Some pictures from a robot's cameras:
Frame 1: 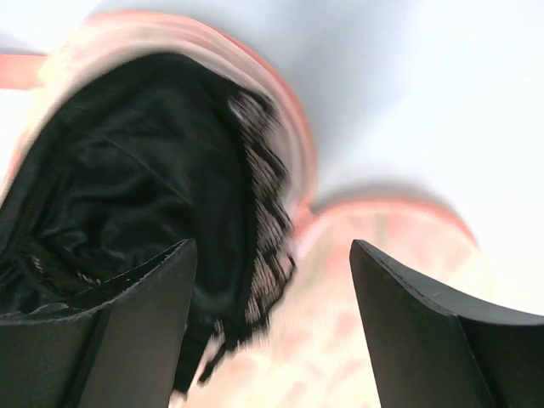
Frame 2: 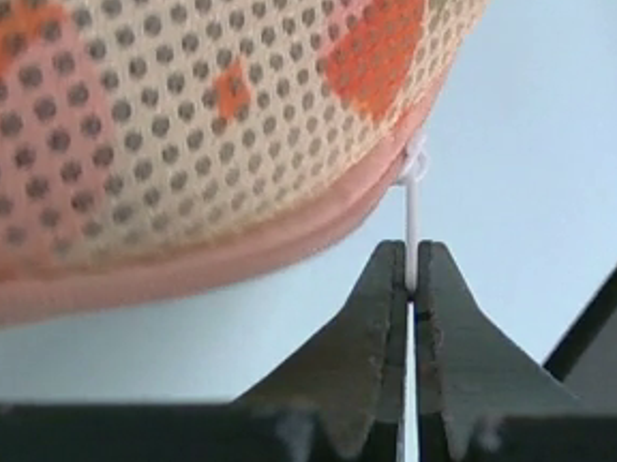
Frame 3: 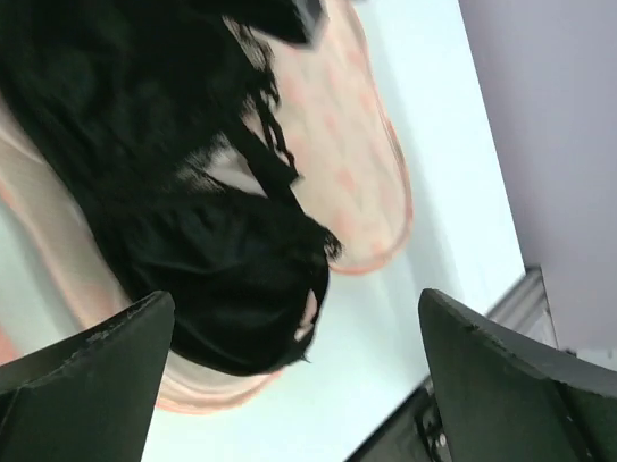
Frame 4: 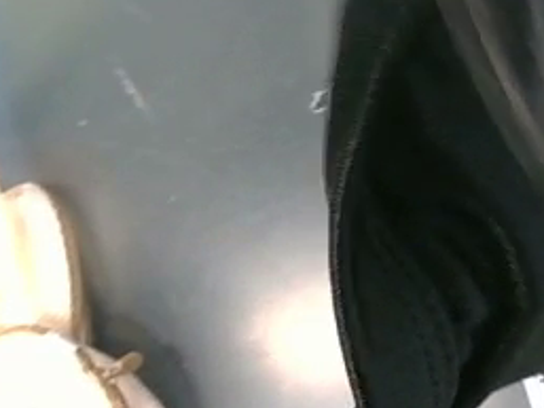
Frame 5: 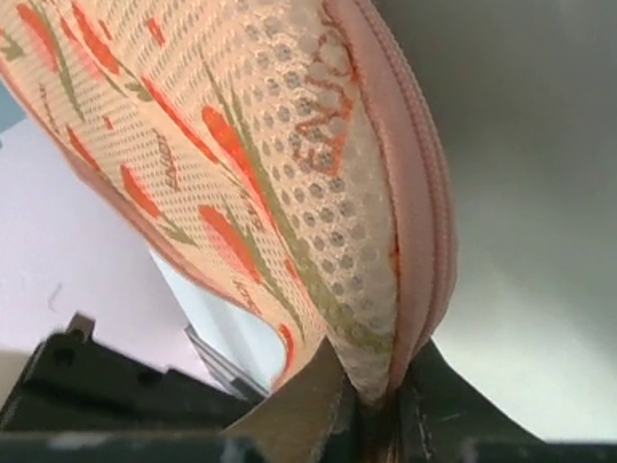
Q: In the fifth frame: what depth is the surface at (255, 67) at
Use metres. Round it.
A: 0.10
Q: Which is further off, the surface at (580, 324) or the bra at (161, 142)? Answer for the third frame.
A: surface at (580, 324)
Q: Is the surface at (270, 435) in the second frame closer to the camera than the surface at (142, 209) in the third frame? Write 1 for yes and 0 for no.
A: 1
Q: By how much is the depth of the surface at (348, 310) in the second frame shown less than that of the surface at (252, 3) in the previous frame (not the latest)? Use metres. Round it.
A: 0.34
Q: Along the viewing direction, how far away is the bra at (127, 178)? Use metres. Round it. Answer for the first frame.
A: 0.19
